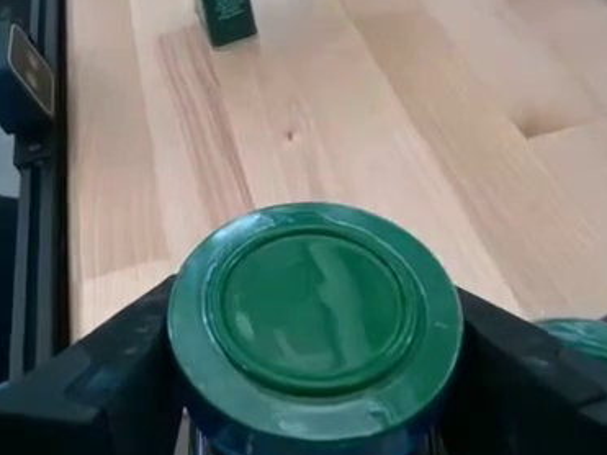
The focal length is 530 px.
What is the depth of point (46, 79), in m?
0.311
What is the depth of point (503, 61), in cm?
29.2
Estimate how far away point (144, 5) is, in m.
0.379
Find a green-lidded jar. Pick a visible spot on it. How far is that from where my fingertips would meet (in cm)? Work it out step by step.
Where the fingertips would meet: pixel (311, 300), depth ≈ 10.9 cm
Green-lidded jar: pixel (316, 321), depth ≈ 7.5 cm
Forward = object depth − fingertip depth = 7.5 − 10.9 = -3.4 cm
Right of the fingertips ≈ -0.3 cm
Down from the fingertips ≈ -0.3 cm
Total distance = √(forward² + right² + down²) = √((-3.4)² + (-0.3)² + (-0.3)²) = 3.4 cm
